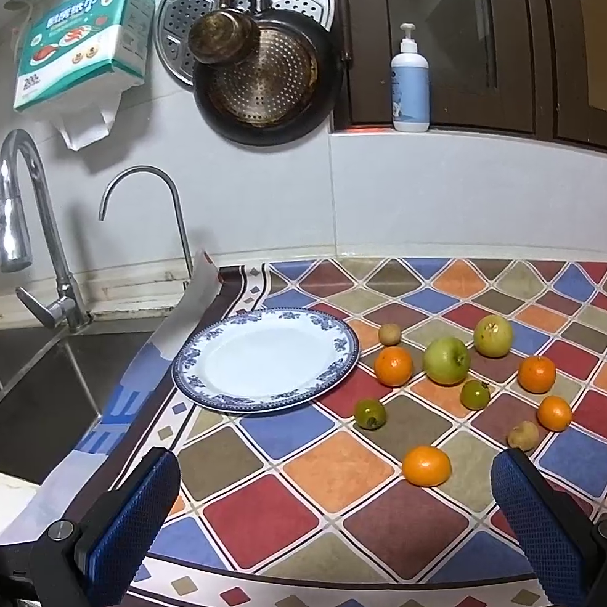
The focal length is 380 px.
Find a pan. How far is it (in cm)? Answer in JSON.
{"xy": [276, 95], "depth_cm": 45.1}
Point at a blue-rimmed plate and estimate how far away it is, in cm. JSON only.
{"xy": [272, 359], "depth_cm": 44.0}
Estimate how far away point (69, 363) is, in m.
0.51
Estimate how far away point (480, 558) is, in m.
0.22
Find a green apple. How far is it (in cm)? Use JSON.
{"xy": [447, 359], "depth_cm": 36.3}
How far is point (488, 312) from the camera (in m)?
0.52
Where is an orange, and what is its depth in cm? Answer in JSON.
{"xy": [426, 464], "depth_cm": 27.0}
